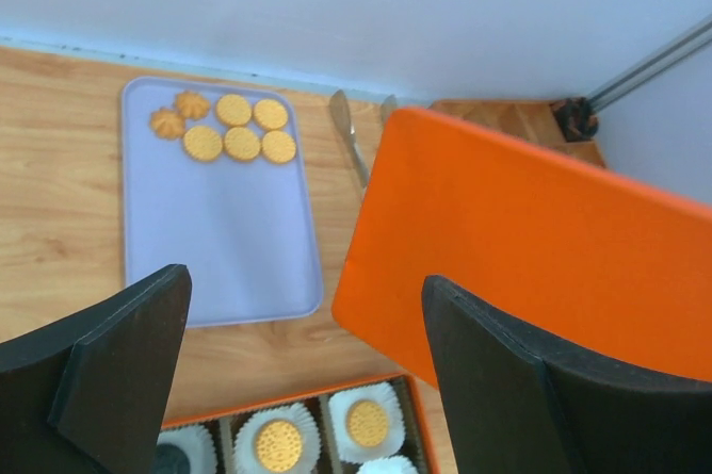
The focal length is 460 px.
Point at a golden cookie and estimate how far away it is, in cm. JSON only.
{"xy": [278, 438], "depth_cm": 46.3}
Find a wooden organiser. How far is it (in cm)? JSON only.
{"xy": [222, 422], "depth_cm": 42.1}
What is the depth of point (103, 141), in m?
0.522
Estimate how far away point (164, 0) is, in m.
0.512
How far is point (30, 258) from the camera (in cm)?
44.9
